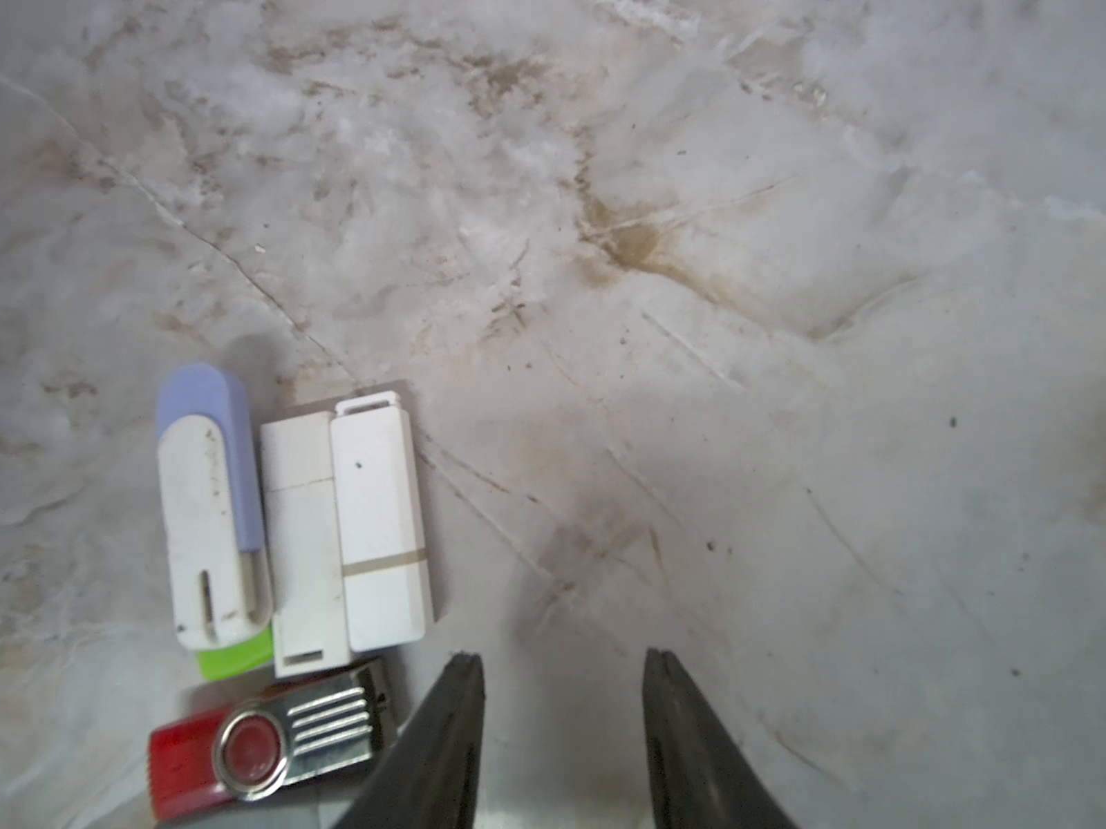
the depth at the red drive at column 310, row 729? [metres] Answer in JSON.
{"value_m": 0.102}

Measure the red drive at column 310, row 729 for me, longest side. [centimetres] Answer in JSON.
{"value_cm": 5.4}

